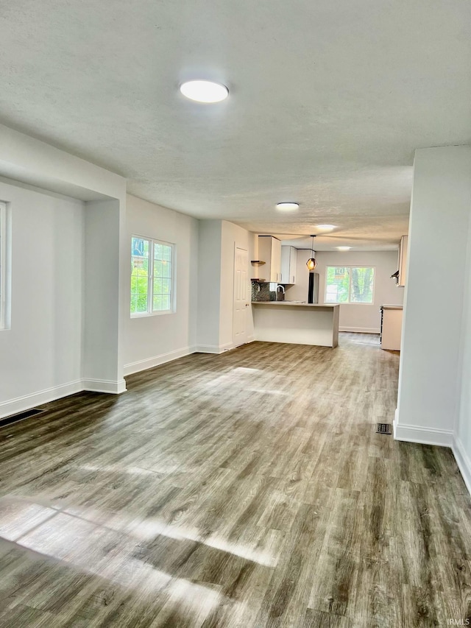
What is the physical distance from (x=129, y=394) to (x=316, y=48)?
4.00 m

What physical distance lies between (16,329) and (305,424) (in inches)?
117

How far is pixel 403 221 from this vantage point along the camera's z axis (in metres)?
7.14

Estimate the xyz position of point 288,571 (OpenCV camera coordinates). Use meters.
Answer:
(0.25, 1.21, 1.97)

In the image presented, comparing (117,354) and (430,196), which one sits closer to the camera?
(430,196)

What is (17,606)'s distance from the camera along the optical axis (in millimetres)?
1710

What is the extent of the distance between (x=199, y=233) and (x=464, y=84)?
5.90 metres

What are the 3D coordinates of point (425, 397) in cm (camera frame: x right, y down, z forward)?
(166, 73, 365)

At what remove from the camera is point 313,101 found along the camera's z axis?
2711mm

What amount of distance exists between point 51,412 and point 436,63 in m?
4.24

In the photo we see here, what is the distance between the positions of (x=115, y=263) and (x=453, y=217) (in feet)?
11.5

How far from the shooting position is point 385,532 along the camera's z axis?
2.31 m

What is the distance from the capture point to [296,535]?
7.42ft

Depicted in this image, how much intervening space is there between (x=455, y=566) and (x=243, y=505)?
1148 mm

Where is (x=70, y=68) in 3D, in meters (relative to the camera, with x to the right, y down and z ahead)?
(-0.94, -1.40, 2.38)

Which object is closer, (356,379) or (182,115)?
(182,115)

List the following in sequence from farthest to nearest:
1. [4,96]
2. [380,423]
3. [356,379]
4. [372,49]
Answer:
[356,379] > [380,423] > [4,96] > [372,49]

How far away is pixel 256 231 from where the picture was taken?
9.23 meters

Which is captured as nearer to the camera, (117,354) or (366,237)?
(117,354)

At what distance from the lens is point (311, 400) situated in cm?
496

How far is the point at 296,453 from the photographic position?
3387mm

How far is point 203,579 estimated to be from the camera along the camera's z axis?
6.22ft

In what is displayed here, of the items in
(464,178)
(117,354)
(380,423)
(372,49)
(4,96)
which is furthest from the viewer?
(117,354)
